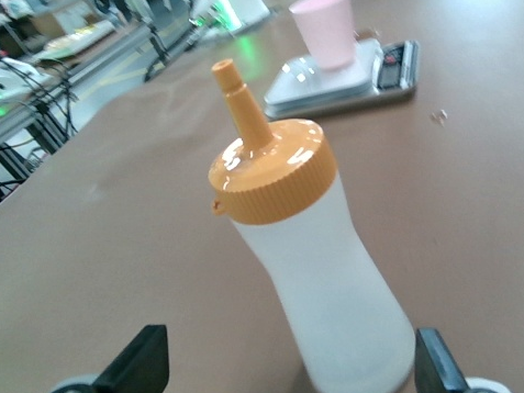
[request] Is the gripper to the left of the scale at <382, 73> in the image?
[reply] yep
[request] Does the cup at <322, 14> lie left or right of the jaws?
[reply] right
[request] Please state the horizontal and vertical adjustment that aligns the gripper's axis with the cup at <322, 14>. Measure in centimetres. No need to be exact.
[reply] right by 1; up by 22
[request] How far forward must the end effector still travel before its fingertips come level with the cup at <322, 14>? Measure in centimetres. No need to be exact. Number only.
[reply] 38
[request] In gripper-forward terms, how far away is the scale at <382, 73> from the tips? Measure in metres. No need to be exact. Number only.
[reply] 0.40
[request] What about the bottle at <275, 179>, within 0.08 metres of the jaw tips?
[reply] yep
